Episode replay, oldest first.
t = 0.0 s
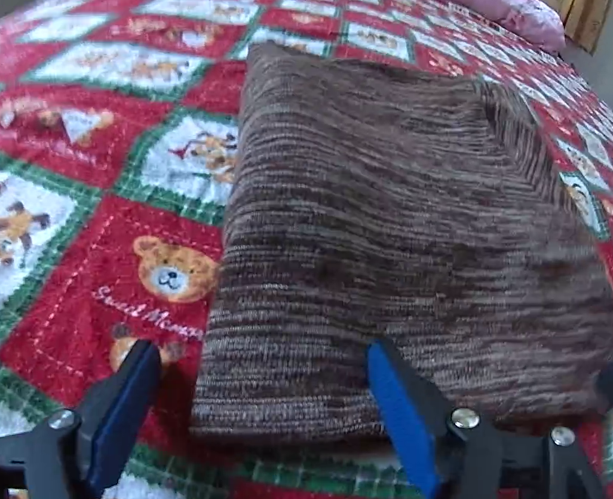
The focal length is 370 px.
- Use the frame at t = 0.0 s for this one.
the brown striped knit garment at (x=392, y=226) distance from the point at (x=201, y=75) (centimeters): 19.5
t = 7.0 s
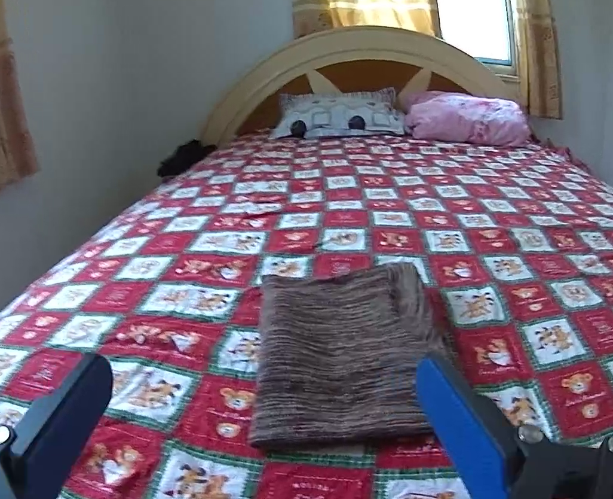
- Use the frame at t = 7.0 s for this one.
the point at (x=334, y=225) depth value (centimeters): 69.7
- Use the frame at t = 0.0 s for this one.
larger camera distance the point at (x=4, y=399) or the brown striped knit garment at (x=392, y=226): brown striped knit garment at (x=392, y=226)
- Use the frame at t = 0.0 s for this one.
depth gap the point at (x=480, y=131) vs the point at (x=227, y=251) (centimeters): 9.3
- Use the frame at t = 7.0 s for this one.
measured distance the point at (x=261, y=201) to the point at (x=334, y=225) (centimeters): 25.9
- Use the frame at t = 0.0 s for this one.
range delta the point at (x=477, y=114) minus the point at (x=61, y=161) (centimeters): 6.7
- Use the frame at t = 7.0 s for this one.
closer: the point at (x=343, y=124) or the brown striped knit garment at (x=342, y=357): brown striped knit garment at (x=342, y=357)
